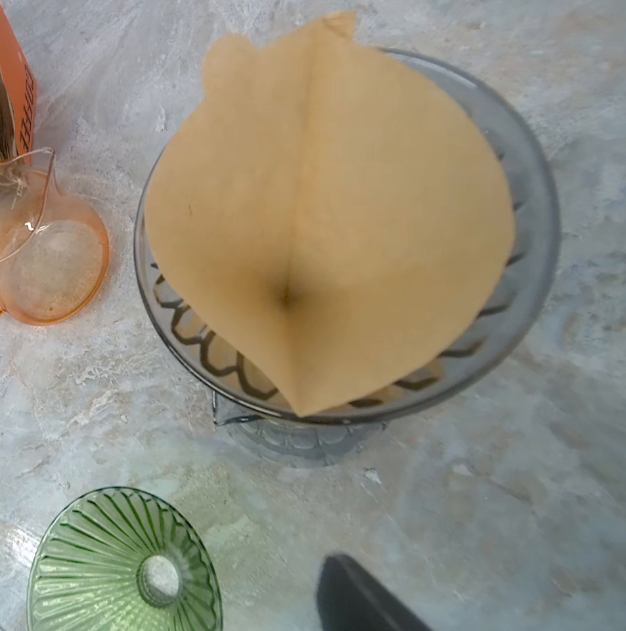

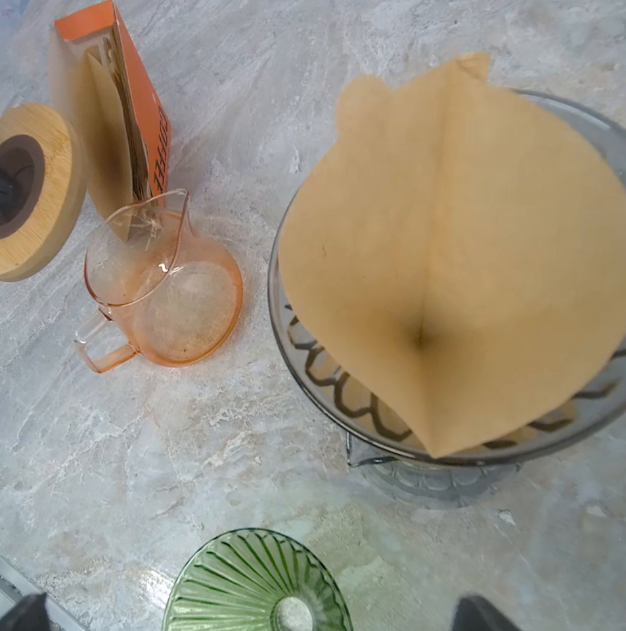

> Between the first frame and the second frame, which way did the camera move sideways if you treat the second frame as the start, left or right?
right
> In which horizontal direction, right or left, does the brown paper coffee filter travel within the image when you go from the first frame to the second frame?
right
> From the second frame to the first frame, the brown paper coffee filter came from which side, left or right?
right
